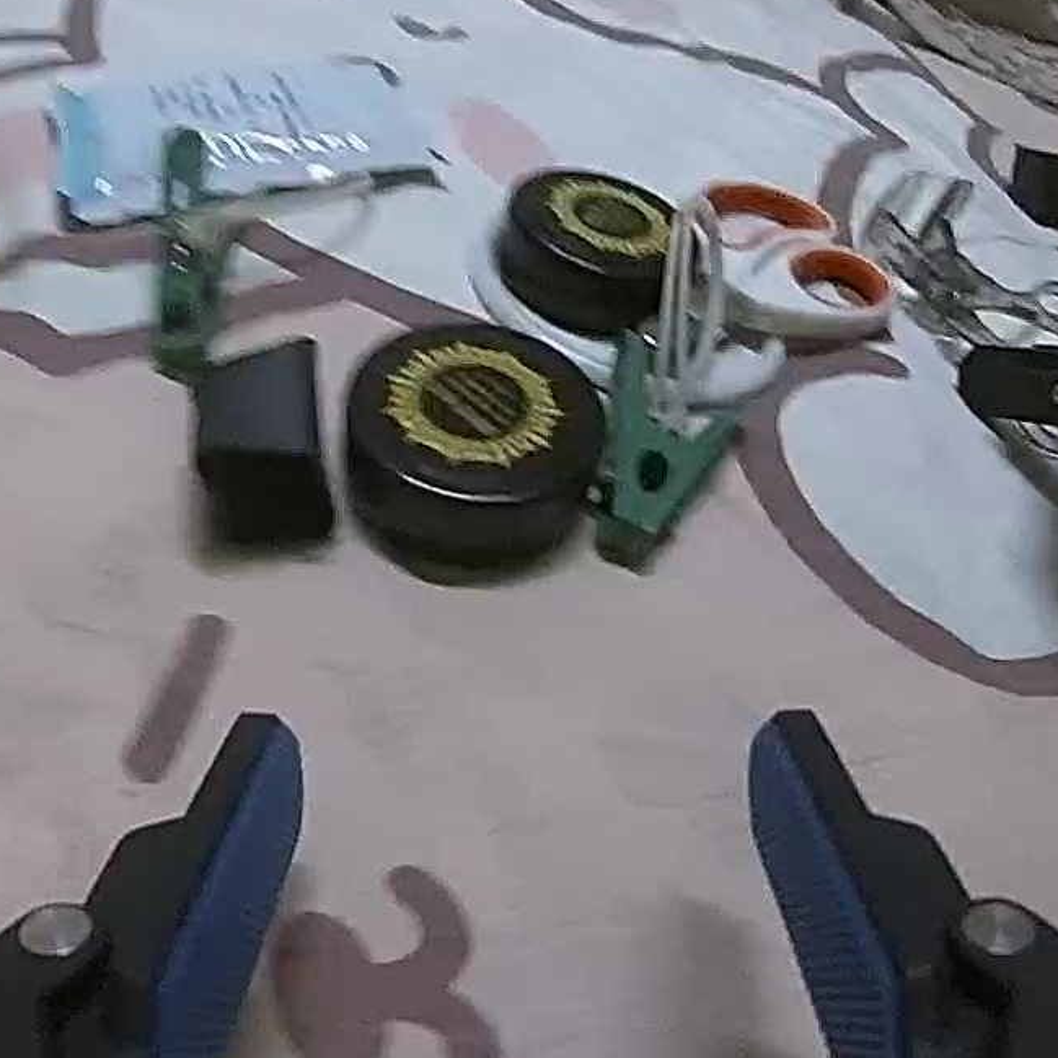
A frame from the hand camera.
- From the middle of the image, which direction, right or left, should a sideways sweep go so that it meets the black block @ [266, 450] on its way to the border?
- left
- In photo terms, if a rope tied to the black block @ [266, 450] is pulled rightwards, does the black block @ [266, 450] move toward the centre or away from the centre?
- toward the centre
- Turn the image upside down: which of the blue-white packet @ [243, 136] or the black block @ [266, 450] would now appear lower?
- the blue-white packet
